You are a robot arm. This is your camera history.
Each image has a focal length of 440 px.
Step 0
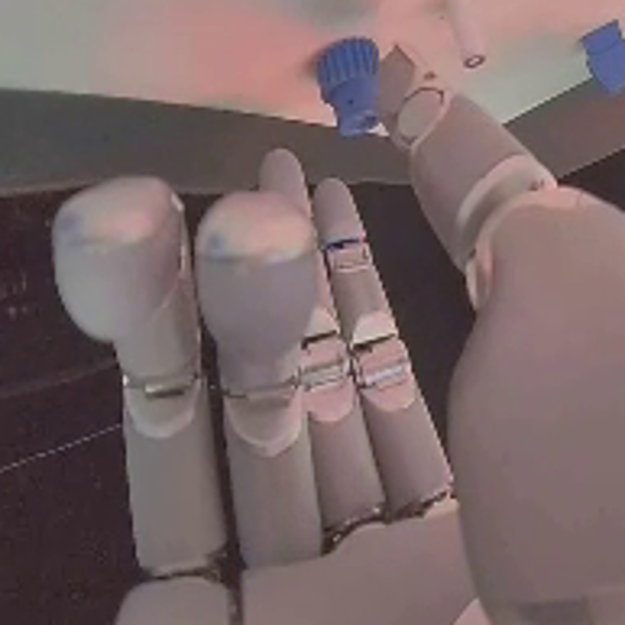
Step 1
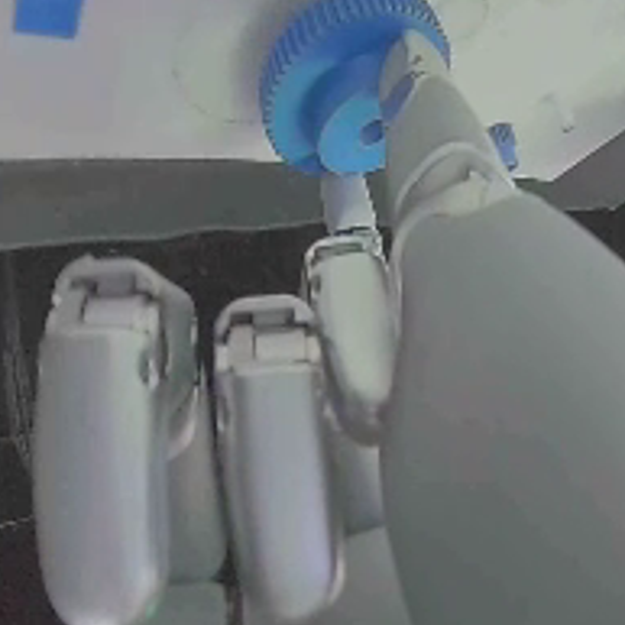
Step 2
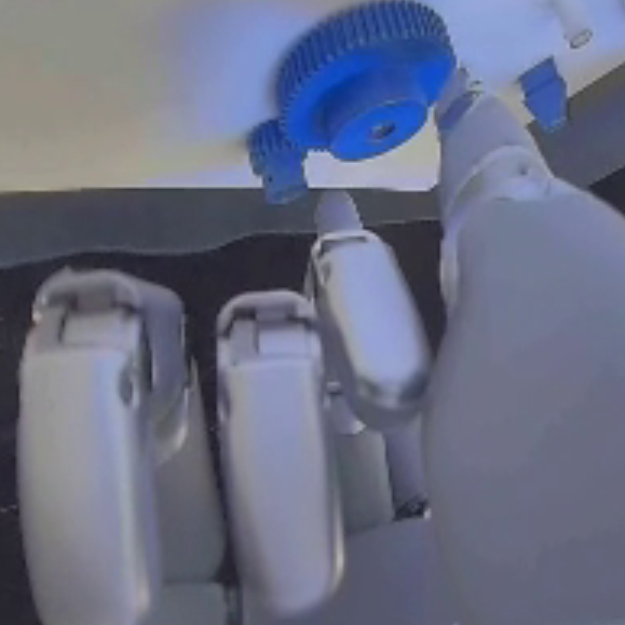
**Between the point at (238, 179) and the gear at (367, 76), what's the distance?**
Somewhere around 8.9 cm.

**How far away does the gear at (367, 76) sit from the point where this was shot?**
Estimated at 12.4 cm.

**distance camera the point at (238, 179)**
Its depth is about 19.7 cm.

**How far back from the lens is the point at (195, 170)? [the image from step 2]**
The depth is 17.8 cm.

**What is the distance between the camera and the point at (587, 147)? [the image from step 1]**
Its depth is about 29.3 cm.

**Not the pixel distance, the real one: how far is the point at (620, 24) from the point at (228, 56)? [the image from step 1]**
They're about 17.4 cm apart.

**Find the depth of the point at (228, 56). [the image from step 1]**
I'd say 12.9 cm.

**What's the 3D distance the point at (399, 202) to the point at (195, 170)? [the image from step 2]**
It comes to 17.4 cm.

